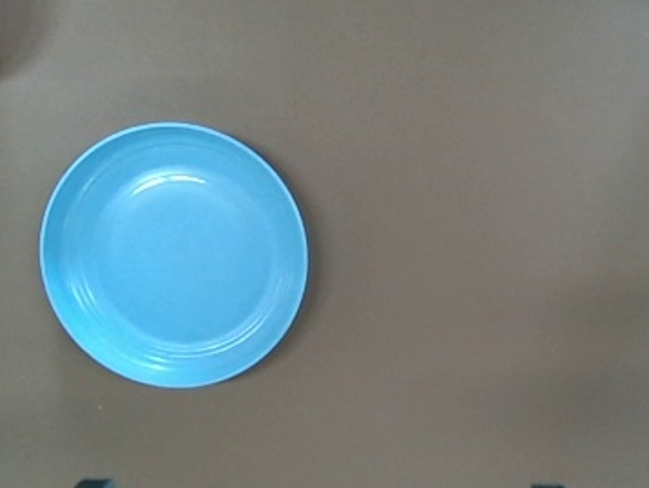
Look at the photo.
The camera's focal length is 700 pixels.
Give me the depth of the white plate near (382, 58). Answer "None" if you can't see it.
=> None
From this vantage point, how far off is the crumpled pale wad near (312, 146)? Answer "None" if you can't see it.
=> None
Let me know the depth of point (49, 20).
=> 535mm
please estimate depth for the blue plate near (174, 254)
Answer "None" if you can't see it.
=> 545mm
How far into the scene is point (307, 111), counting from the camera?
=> 529mm
